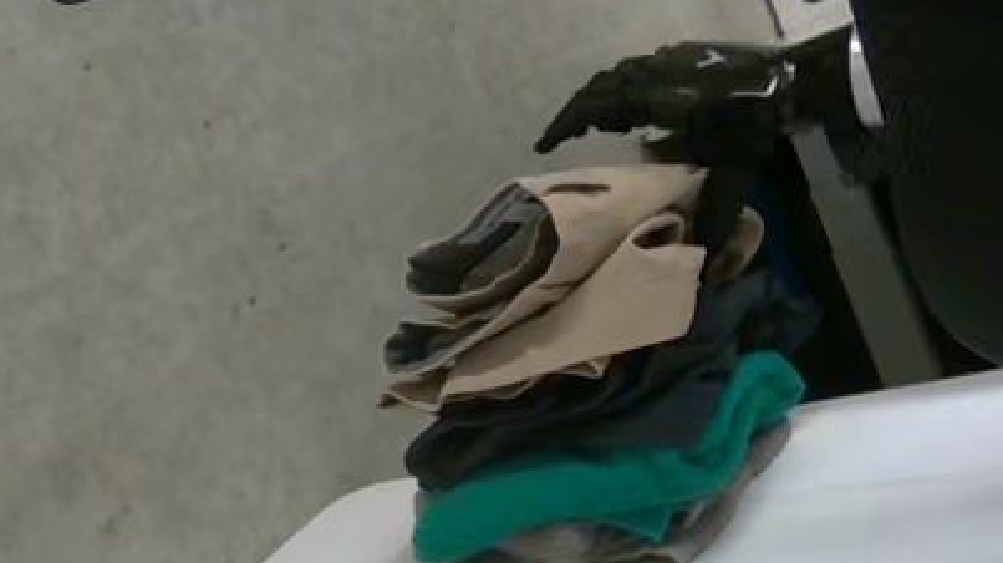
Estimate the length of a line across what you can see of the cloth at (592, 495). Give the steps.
True size ≈ 24.0 cm
Opposite edges: (440, 562), (790, 410)
Size in pixels = √((790 - 440)² + (562 - 410)²) = 382 px
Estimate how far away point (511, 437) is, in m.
0.60
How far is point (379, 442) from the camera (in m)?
1.03
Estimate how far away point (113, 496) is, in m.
0.77
